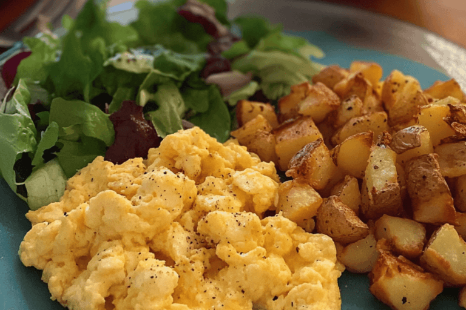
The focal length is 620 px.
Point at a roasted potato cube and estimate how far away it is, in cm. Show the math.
Position in the image: (381, 184)
Edge pixels: (379, 217), (381, 146)
Span in pixels = sqrt((381 - 379)^2 + (217 - 146)^2) = 71 px
Real span: about 2.8 cm
Distance from the camera = focal length * real span / span in pixels = 620 * 2.8 / 71 = 24.5 cm
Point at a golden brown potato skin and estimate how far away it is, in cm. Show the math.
Position in the image: (429, 191)
Edge pixels: (417, 157), (440, 224)
Span in pixels = sqrt((440 - 417)^2 + (224 - 157)^2) = 71 px
Real span: about 2.8 cm
Distance from the camera = focal length * real span / span in pixels = 620 * 2.8 / 71 = 24.5 cm
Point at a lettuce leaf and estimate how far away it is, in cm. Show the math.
Position in the image: (82, 119)
Edge pixels: (51, 105), (114, 134)
Span in pixels = sqrt((114 - 51)^2 + (134 - 105)^2) = 69 px
Real span: about 3.2 cm
Distance from the camera = focal length * real span / span in pixels = 620 * 3.2 / 69 = 28.8 cm
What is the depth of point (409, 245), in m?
0.239
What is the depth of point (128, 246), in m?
0.237
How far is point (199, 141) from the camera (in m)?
0.272
